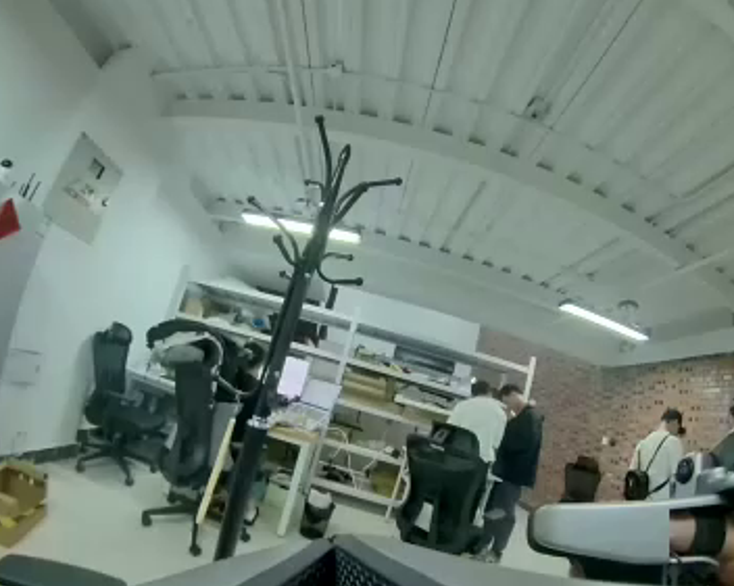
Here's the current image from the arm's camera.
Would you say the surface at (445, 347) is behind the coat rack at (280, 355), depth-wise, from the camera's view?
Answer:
yes
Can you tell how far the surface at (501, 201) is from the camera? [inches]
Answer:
around 98 inches
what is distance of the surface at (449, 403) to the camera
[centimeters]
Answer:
around 302 centimeters
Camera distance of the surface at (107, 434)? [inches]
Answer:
around 73 inches
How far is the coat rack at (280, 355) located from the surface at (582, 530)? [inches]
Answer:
around 25 inches
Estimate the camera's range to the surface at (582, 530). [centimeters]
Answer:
around 13 centimeters
